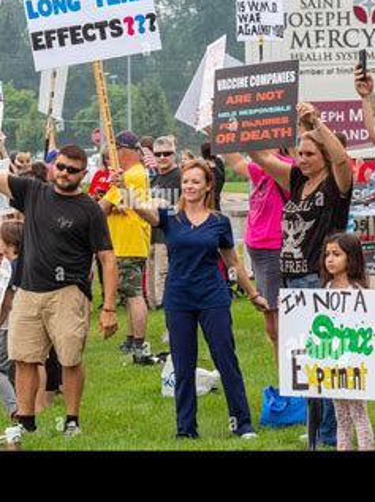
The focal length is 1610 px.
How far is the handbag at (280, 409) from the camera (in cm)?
1082.0
